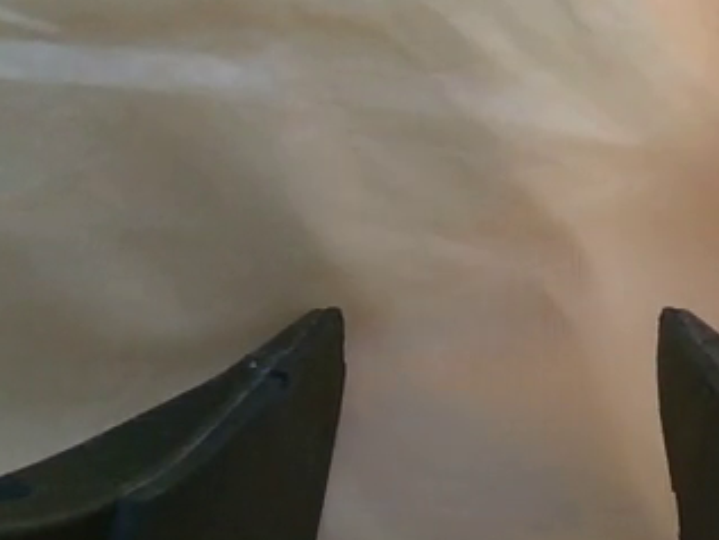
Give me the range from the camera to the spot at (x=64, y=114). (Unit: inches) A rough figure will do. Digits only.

5

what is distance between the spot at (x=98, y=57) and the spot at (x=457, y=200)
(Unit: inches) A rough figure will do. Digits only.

2

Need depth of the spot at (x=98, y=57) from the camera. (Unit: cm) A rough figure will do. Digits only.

13

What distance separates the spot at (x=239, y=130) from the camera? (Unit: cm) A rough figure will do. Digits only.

14

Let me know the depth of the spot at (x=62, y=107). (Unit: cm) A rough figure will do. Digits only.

14

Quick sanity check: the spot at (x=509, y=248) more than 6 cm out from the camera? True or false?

True

